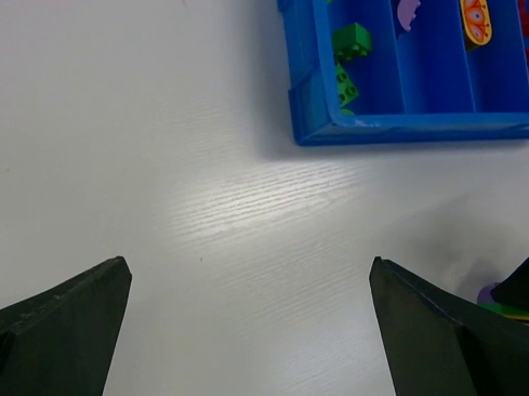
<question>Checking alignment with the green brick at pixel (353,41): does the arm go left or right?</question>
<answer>right</answer>
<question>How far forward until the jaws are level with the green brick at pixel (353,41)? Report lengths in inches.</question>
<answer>11.5 in</answer>
